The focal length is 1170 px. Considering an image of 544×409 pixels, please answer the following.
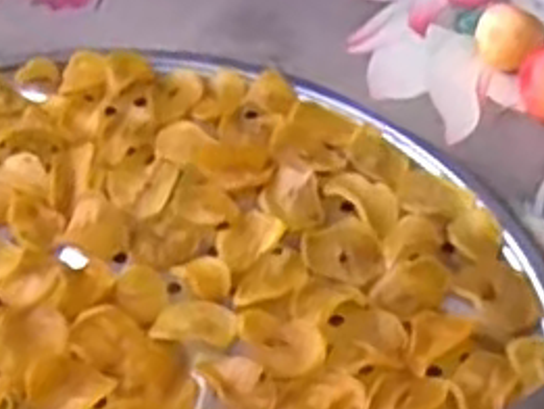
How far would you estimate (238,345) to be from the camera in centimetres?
54.1

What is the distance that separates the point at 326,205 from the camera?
0.602 metres

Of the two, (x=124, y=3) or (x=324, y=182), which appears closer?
(x=324, y=182)

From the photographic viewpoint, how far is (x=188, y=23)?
74.1cm

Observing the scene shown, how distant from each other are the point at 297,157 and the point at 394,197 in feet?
0.200

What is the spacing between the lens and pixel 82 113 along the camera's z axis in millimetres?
672

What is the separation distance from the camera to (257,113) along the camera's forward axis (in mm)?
657

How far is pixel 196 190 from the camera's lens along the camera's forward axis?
0.615 metres

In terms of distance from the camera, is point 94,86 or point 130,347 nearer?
point 130,347

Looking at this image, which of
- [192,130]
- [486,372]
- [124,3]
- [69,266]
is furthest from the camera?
[124,3]

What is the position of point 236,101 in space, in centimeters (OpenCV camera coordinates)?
(-2.0, -5.9, 66.9)

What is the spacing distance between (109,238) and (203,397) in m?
0.115

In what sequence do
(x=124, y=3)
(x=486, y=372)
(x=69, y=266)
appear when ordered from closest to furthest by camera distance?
(x=486, y=372)
(x=69, y=266)
(x=124, y=3)

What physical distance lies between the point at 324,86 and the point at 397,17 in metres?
0.088

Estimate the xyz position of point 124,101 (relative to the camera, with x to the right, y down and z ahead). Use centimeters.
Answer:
(-8.4, -5.9, 67.8)

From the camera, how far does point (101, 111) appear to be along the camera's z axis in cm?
67.2

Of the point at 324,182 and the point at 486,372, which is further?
the point at 324,182

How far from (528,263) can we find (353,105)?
0.493ft

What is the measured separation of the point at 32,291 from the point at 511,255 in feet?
0.762

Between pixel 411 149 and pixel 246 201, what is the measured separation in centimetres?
9.6

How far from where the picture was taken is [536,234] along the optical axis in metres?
0.586

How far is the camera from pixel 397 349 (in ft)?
1.741

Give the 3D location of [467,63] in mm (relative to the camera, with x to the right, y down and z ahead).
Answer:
(118, -85, 697)
